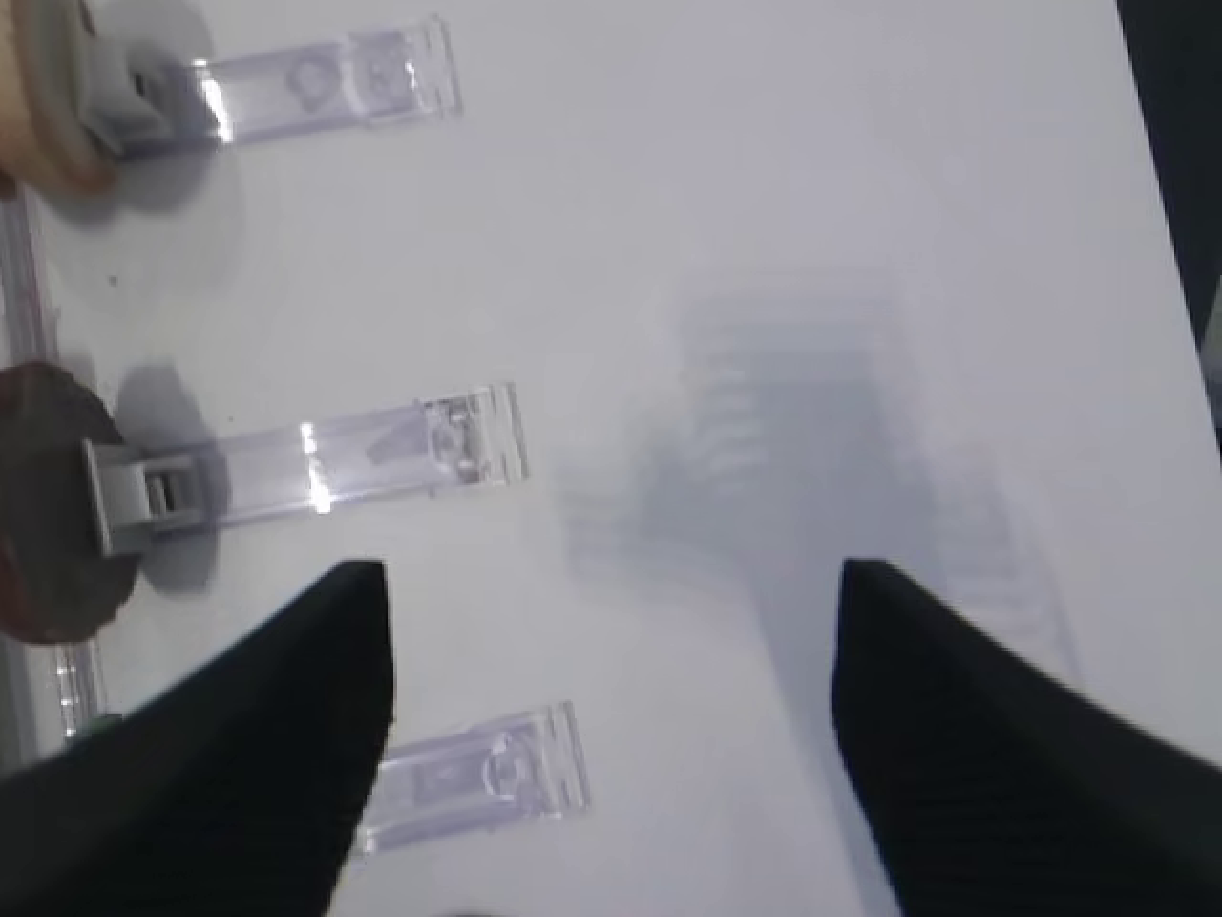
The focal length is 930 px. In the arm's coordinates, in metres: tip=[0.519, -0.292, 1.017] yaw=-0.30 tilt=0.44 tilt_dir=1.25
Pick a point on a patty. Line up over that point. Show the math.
Patty: at (39, 505)
Going straight down, the gripper lands at: (602, 533)
Gap right in the image: about -0.166 m
Gap up in the image: about 0.011 m
Image right, in the arm's axes = (cos(yaw), sin(yaw)) = (cos(-0.30), sin(-0.30)) = (0.955, -0.296)
Image up, in the arm's axes = (-sin(yaw), cos(yaw)) = (0.296, 0.955)
Move = gap right * image right + gap up * image up = -0.166 * (0.955, -0.296) + 0.011 * (0.296, 0.955) = (-0.155, 0.060) m
New position = tip + move = (0.519, -0.292) + (-0.155, 0.060) = (0.364, -0.232) m
Length of the move = sqrt((-0.155)^2 + 0.060^2) = 0.166 m
Lined up before moving (within 0.02 m)? 0.166 >= 0.02, so no
